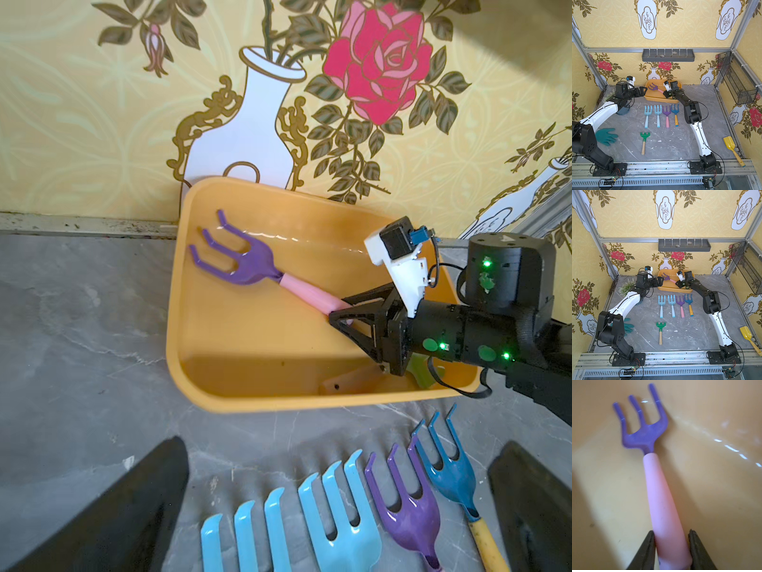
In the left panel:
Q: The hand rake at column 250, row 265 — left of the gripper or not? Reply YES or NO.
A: YES
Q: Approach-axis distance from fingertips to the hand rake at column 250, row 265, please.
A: 29.0 cm
